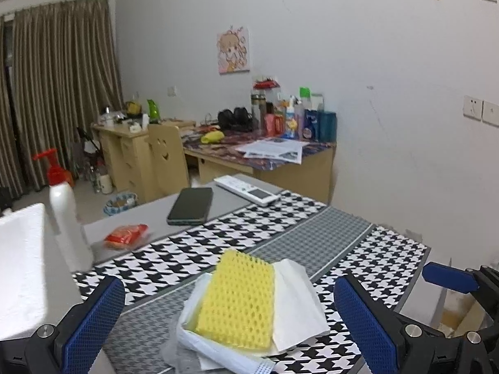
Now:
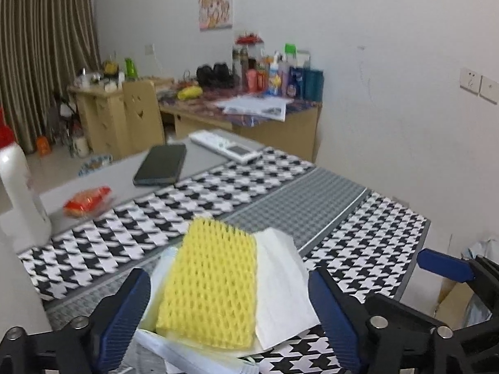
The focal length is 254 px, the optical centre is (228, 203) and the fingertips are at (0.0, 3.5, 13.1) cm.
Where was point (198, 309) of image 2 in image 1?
[228, 318]
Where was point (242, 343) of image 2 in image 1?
[262, 343]
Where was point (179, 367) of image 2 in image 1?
[214, 360]
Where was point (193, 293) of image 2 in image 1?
[224, 305]
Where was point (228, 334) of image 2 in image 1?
[251, 336]
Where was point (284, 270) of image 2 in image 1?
[296, 292]
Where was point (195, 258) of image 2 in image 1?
[226, 280]
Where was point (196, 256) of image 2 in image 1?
[227, 279]
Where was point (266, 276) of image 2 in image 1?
[282, 296]
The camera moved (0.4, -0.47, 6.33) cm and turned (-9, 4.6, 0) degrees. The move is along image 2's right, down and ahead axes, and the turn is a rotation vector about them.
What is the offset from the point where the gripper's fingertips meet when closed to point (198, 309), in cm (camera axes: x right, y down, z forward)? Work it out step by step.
In image 1: (228, 318)
Lens distortion: too large to triangulate
Estimated depth ≈ 16.9 cm
Right of the camera ≈ -2.1 cm
Down from the camera ≈ 7.6 cm
Offset = (right, down, depth) - fingertips = (-2.1, 7.6, 16.9) - (0.0, 3.5, 13.1) = (-2.1, 4.1, 3.8) cm
Would closing now pinch that exact spot? no
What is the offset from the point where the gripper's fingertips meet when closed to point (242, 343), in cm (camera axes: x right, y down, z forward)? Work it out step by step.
In image 1: (262, 343)
Lens distortion: too large to triangulate
Estimated depth ≈ 16.1 cm
Right of the camera ≈ 1.0 cm
Down from the camera ≈ 10.0 cm
Offset = (right, down, depth) - fingertips = (1.0, 10.0, 16.1) - (0.0, 3.5, 13.1) = (1.0, 6.5, 3.0) cm
Would closing now pinch that exact spot? no
